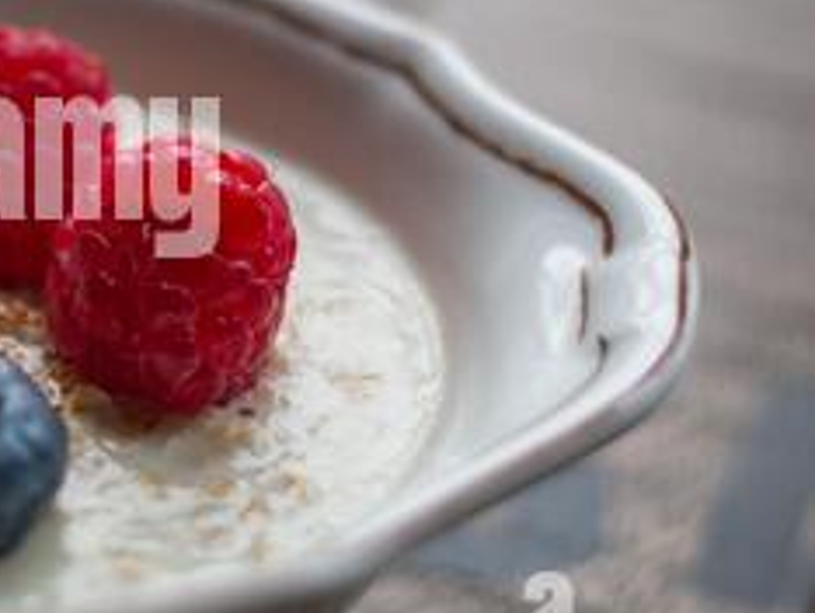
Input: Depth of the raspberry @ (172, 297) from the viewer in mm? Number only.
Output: 265
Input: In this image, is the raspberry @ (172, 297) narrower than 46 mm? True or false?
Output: True
